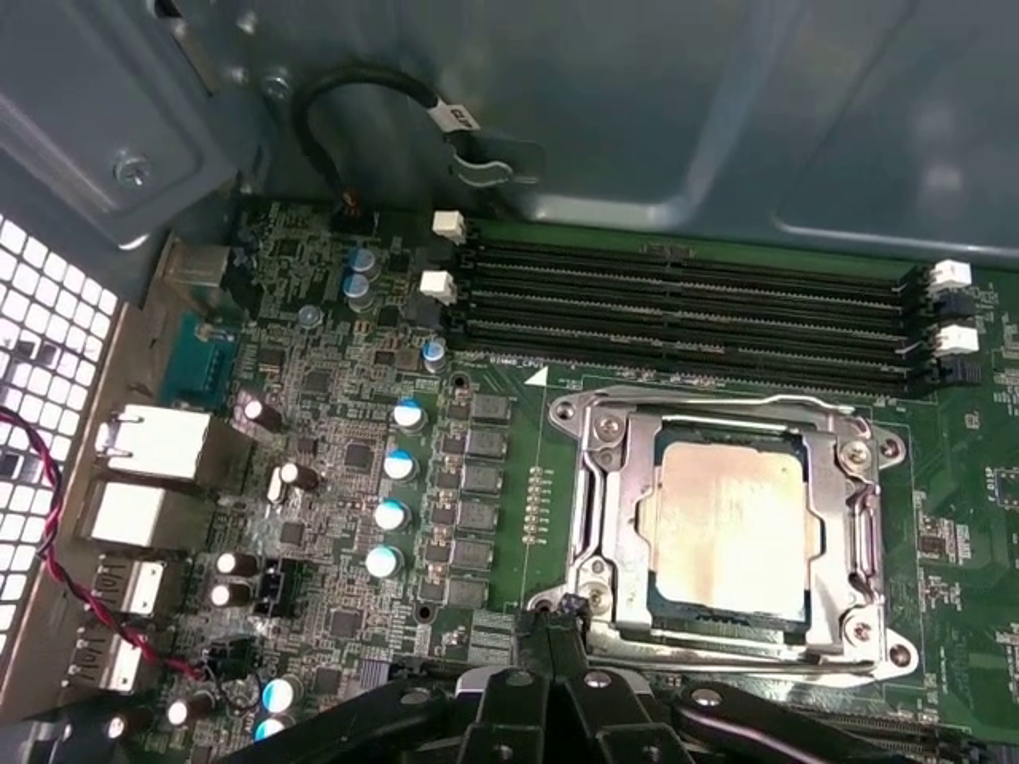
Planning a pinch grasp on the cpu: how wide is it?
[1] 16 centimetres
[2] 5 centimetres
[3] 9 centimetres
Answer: [2]
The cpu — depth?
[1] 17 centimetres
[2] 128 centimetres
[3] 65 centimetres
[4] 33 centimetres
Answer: [1]
